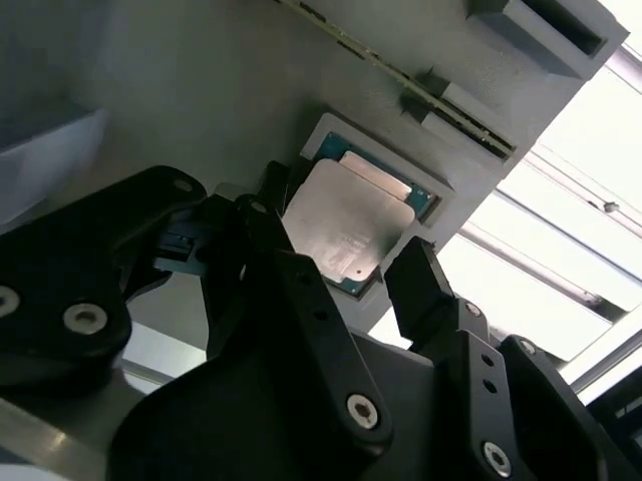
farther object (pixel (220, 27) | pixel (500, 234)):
pixel (500, 234)
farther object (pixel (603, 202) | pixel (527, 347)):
pixel (603, 202)
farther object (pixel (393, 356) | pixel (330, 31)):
pixel (330, 31)
